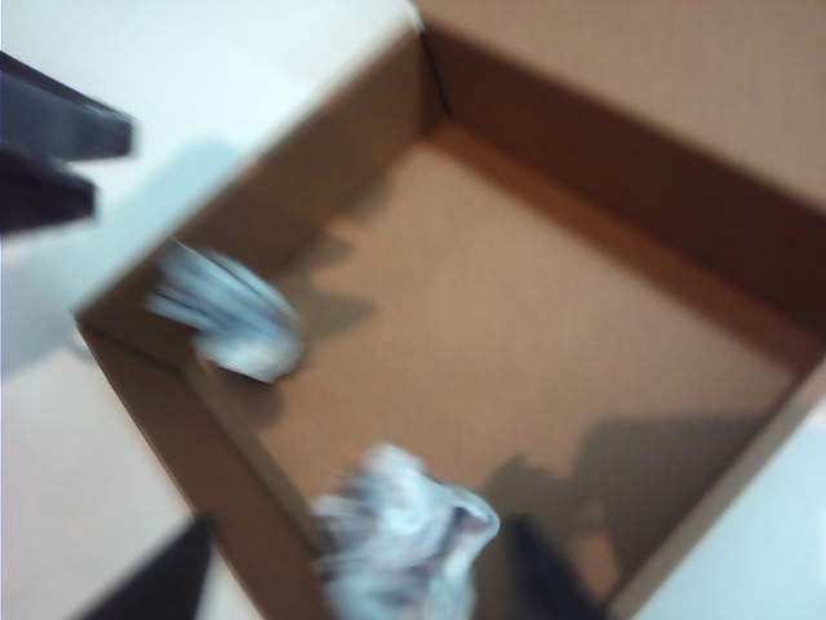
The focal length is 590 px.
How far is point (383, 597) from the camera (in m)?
0.177
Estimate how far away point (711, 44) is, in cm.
19.6
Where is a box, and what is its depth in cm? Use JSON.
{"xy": [551, 297], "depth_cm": 24.1}
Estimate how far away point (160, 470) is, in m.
0.263
